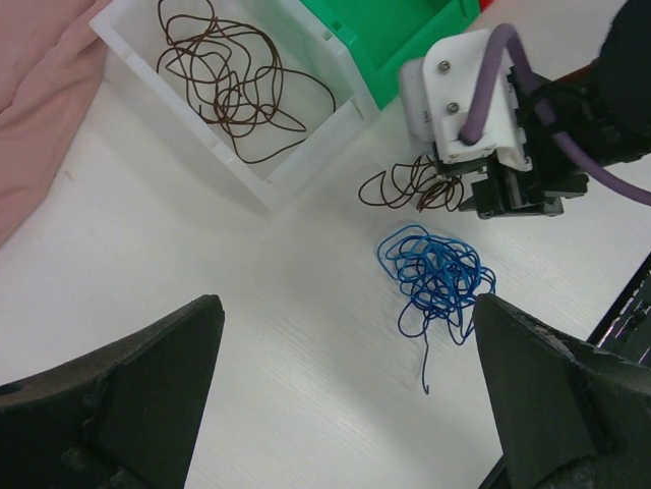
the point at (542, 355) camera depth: 9 cm
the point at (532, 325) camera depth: 11 cm
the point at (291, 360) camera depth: 38 cm
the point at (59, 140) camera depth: 38 cm
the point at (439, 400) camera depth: 37 cm
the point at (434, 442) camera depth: 37 cm
